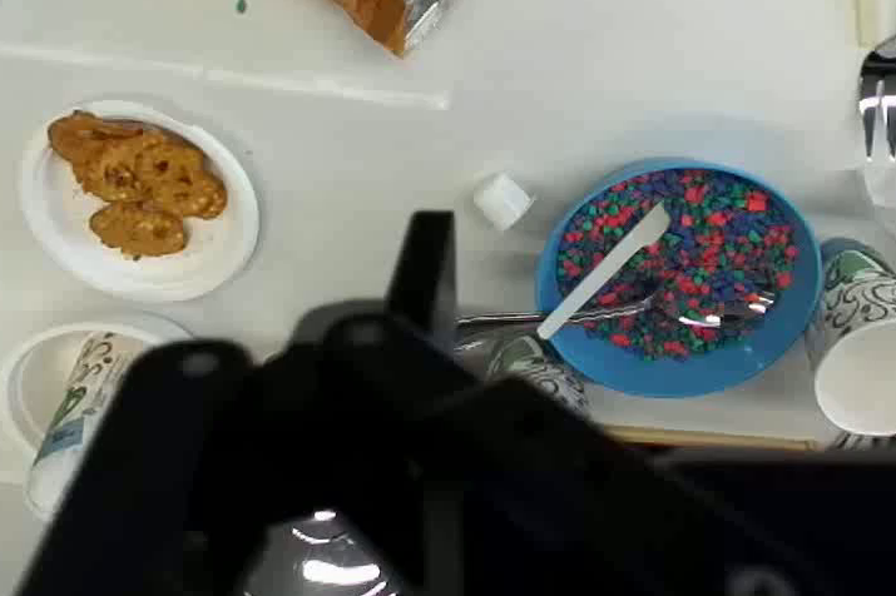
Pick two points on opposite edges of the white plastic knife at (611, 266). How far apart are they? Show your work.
Actual size ≈ 11.0 cm
Edge pixels: (541, 337), (667, 211)
Size in pixels = √((667 − 541)² + (337 − 211)²) = 178 px
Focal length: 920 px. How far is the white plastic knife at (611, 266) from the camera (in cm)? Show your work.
Distance from the camera = focal length × actual size / size in pixels = 920 × 11.0 / 178 = 56.9 cm
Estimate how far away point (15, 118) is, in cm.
58.0
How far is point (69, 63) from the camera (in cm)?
56.2
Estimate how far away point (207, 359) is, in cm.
10.6
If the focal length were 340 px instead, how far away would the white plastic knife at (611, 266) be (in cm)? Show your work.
Distance from the camera = focal length × actual size / size in pixels = 340 × 11.0 / 178 = 21.0 cm
